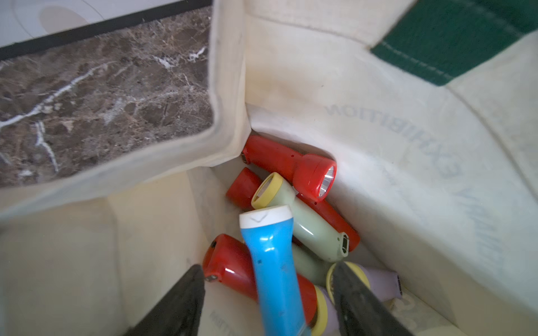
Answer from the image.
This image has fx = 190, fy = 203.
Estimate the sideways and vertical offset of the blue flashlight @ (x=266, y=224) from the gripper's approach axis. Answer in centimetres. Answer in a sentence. To line the gripper up with the blue flashlight @ (x=266, y=224) in its own frame, it should move 0.2 centimetres left and 2.4 centimetres down.
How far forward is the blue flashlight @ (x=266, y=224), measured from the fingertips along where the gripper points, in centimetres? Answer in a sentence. The forward distance from the fingertips along the gripper's pointing direction to the blue flashlight @ (x=266, y=224) is 6.0 centimetres.
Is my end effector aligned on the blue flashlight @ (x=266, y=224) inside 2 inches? Yes
